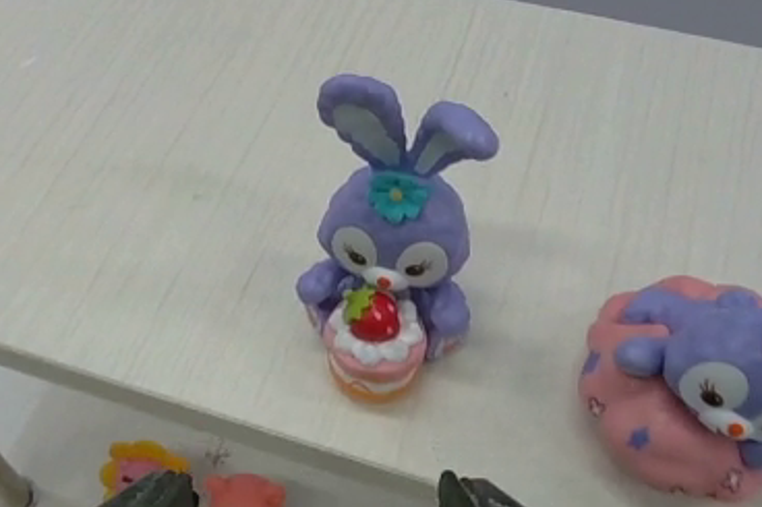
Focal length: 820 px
> Which side of the frame, left or right, is free of the top tier?
A) left
B) right
B)
> With y growing downward, would a filter keeping objects whose y is greater than the y of the top tier keep the strawberry cake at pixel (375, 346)?
A) no
B) yes
B)
> With y pointing up, when moving the mouse from the strawberry cake to the top tier, is the vertical offset positive or negative?
A) negative
B) positive
B)
> If the picture were rotated 90 degrees to the left, would the top tier sit above or below the purple bunny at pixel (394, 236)?
A) above
B) below
B)
